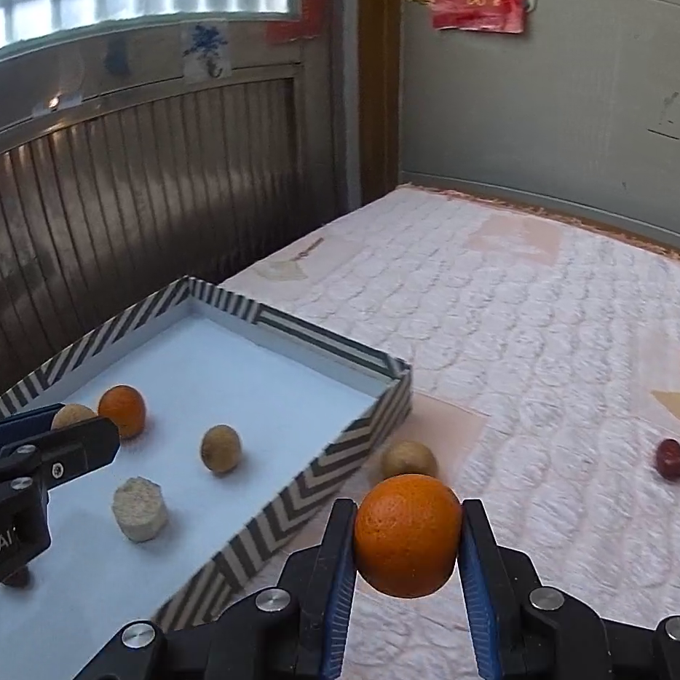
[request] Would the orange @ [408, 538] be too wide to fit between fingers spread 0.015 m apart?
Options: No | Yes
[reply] Yes
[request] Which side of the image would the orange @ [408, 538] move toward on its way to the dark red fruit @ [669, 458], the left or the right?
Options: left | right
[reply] right
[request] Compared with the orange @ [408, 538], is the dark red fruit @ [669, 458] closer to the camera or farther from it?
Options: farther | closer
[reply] farther
